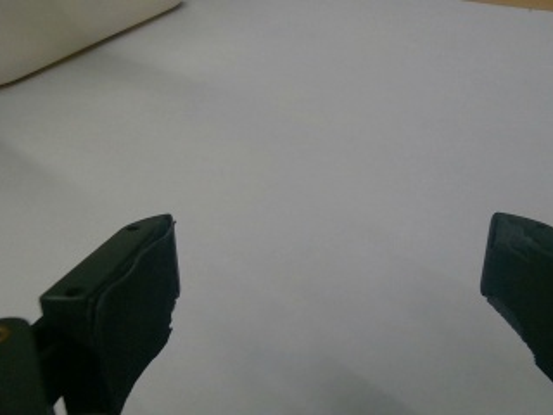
1. Measure how much further back the spot at <524, 363> is relative to the spot at <68, 355>. Use centimetres. A rough figure will do. Leave out the unit.
6
2. Camera distance of the spot at <403, 56>? Use centimetres. A rough figure will do. Leave out the unit.
29
3. What is the true 3D distance from the spot at <524, 363> to the spot at <436, 241>? Use centimetres. A rough figure will do. Leave out the unit.
6
4. So how far away from us is the spot at <496, 196> in this picture? Use centimetres. A rough figure will do. Leave out the unit.
18
